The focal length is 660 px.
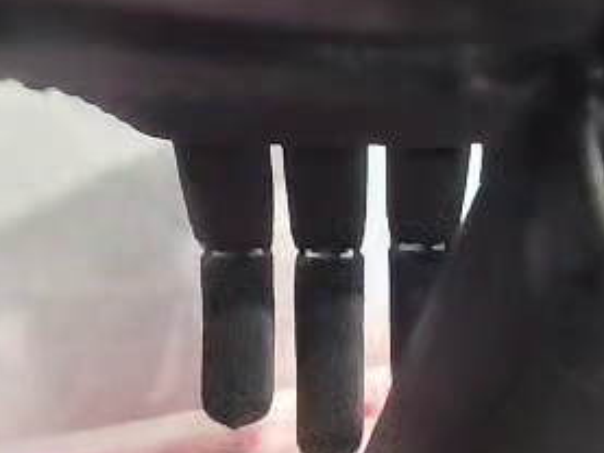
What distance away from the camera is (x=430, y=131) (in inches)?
2.65

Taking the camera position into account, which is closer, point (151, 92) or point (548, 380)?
point (548, 380)

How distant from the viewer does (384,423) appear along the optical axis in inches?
2.95

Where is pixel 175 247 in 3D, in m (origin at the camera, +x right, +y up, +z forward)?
(-0.039, -0.008, 0.221)

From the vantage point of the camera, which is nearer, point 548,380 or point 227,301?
point 548,380

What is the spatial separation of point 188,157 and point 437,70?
0.251ft

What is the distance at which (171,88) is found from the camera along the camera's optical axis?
68 mm

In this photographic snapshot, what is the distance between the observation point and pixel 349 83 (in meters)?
0.062

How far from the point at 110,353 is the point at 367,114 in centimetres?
18.3

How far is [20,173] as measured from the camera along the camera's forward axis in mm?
220

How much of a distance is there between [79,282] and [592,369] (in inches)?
7.87

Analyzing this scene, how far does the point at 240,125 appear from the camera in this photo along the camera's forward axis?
0.075m

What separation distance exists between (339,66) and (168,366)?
18.5 cm

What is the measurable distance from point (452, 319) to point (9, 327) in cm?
20.1

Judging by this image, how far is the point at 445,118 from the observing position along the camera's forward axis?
0.210 feet

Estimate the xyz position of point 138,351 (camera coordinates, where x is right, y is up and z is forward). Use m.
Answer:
(-0.053, -0.042, 0.227)

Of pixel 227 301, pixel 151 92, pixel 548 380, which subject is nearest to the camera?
pixel 548 380

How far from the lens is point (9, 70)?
7.0 centimetres

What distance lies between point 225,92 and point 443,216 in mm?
71

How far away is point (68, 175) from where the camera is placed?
0.719ft

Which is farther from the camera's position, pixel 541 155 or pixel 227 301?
pixel 227 301

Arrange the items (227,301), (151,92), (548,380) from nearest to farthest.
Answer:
1. (548,380)
2. (151,92)
3. (227,301)

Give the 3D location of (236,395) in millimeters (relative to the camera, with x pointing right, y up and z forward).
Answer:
(-13, -34, 132)
